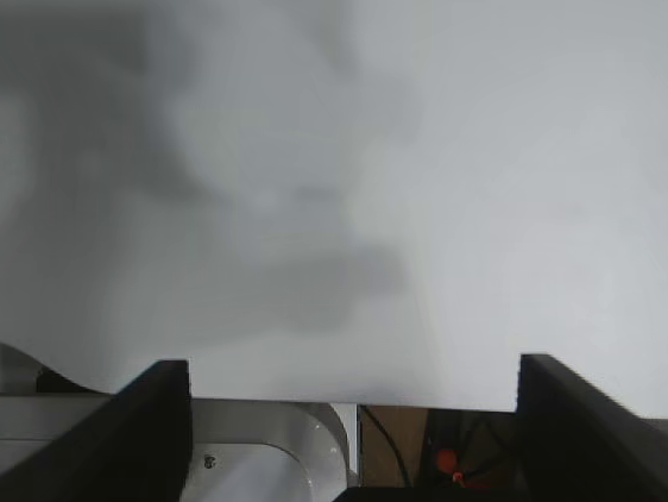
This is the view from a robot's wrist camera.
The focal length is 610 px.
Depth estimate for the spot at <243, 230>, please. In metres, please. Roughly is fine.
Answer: roughly 0.25 m
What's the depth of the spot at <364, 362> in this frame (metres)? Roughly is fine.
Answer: roughly 0.26 m
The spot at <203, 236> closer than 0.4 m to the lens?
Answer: yes
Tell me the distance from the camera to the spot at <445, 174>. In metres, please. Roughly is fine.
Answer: roughly 0.24 m
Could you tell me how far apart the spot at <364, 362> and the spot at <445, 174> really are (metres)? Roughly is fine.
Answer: roughly 0.08 m
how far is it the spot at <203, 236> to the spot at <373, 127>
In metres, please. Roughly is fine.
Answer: roughly 0.08 m
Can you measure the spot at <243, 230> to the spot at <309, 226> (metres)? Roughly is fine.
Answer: roughly 0.03 m
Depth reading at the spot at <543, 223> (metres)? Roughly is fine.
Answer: roughly 0.24 m
